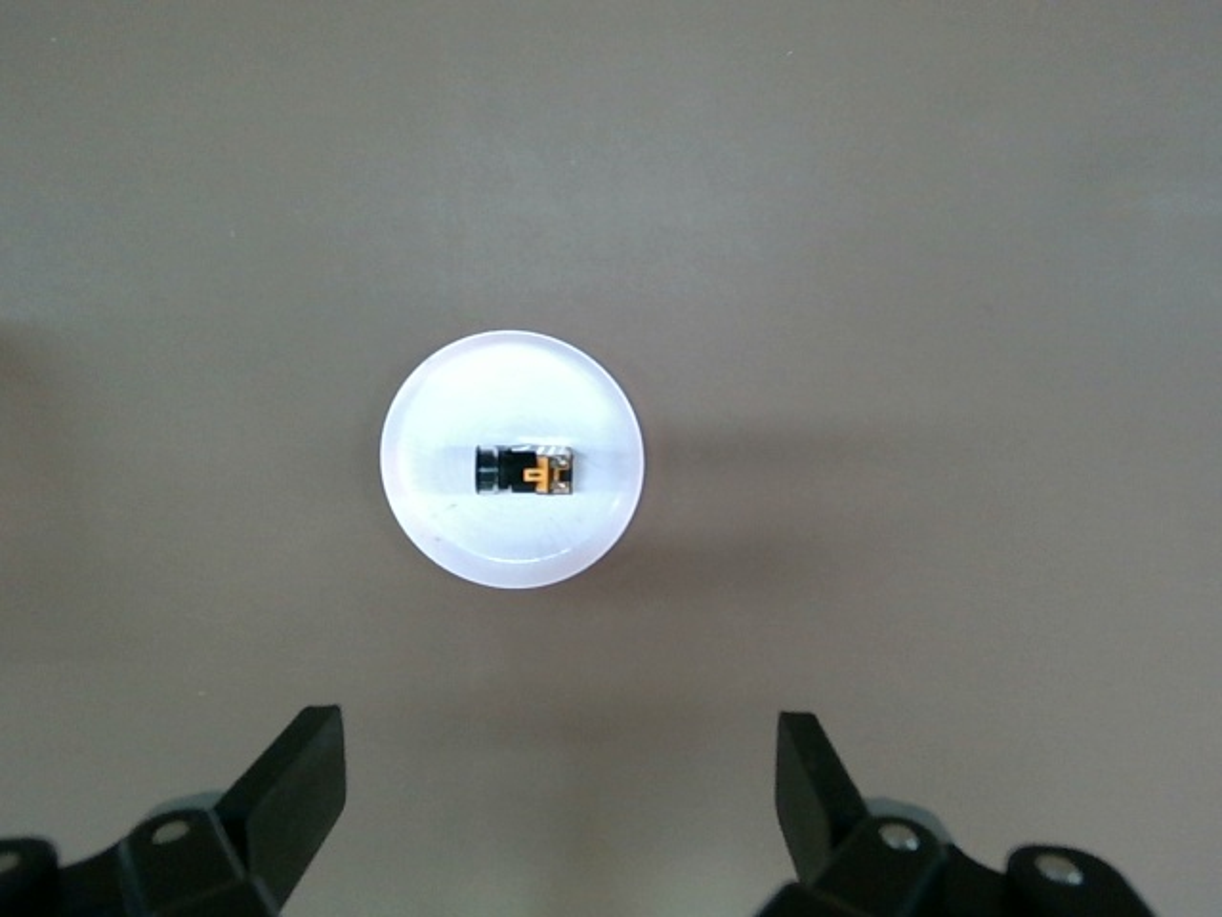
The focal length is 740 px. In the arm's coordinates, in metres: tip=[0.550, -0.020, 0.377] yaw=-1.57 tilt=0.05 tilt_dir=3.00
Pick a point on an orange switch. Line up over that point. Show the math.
Orange switch: at (531, 469)
Going straight down, the gripper lands at: (599, 460)
Gap right in the picture ≈ -0.046 m
Gap up in the picture ≈ -0.001 m
Picture right, in the arm's axes = (cos(yaw), sin(yaw)) = (cos(-1.57), sin(-1.57)) = (0.001, -1.000)
Picture up, in the arm's axes = (-sin(yaw), cos(yaw)) = (1.000, 0.001)
Move = gap right * picture right + gap up * picture up = -0.046 * (0.001, -1.000) + (-0.001) * (1.000, 0.001) = (-0.001, 0.046) m
New position = tip + move = (0.550, -0.020) + (-0.001, 0.046) = (0.549, 0.026) m
Length of the move = sqrt((-0.001)^2 + 0.046^2) = 0.046 m
Lined up before moving (within 0.02 m)? 0.046 >= 0.02, so no
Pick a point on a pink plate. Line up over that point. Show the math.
Pink plate: at (430, 516)
Going straight down, the gripper lands at: (599, 460)
Gap right in the picture ≈ -0.124 m
Gap up in the picture ≈ -0.041 m
Picture right, in the arm's axes = (cos(yaw), sin(yaw)) = (cos(-1.57), sin(-1.57)) = (0.001, -1.000)
Picture up, in the arm's axes = (-sin(yaw), cos(yaw)) = (1.000, 0.001)
Move = gap right * picture right + gap up * picture up = -0.124 * (0.001, -1.000) + (-0.041) * (1.000, 0.001) = (-0.041, 0.124) m
New position = tip + move = (0.550, -0.020) + (-0.041, 0.124) = (0.509, 0.104) m
Length of the move = sqrt((-0.041)^2 + 0.124^2) = 0.131 m
Lined up before moving (within 0.02 m)? 0.131 >= 0.02, so no
